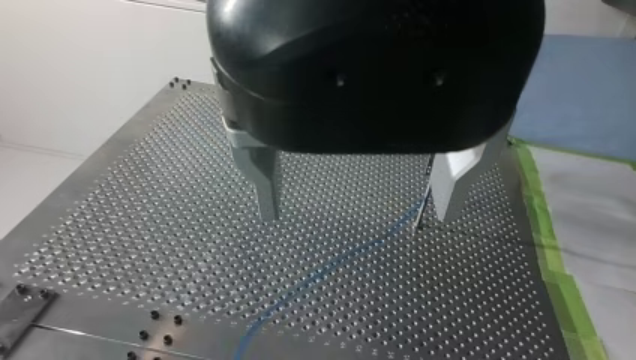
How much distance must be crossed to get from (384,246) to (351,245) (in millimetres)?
53

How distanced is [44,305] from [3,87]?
5.172 feet

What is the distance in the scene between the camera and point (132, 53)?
5.209ft

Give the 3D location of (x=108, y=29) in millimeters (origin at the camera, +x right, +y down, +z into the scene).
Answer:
(-725, -558, 1547)

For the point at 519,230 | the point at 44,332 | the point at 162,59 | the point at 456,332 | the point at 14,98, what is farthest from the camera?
the point at 14,98

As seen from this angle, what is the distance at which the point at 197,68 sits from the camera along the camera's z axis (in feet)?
5.216

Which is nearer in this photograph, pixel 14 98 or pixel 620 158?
pixel 620 158

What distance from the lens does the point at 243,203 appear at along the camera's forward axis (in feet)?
2.514

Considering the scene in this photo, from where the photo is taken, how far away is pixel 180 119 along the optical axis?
0.964 m

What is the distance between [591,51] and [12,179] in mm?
2063

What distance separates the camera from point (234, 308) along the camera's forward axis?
0.593 m

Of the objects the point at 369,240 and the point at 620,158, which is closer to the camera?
the point at 369,240

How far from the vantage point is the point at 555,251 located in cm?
76.4

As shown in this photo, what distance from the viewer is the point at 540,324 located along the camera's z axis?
0.633 meters

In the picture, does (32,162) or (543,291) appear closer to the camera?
(543,291)

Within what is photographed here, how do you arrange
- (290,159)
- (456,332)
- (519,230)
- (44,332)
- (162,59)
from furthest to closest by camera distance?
(162,59) → (290,159) → (519,230) → (456,332) → (44,332)

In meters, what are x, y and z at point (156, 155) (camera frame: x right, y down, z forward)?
(-0.308, -0.072, 0.845)

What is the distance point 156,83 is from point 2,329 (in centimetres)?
127.6

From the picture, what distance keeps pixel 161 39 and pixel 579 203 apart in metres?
1.346

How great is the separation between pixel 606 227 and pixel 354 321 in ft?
1.838

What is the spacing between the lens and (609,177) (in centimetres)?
100.0

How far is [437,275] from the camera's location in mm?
684

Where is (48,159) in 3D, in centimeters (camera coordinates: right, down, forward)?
(-113.1, -14.2, 188.6)
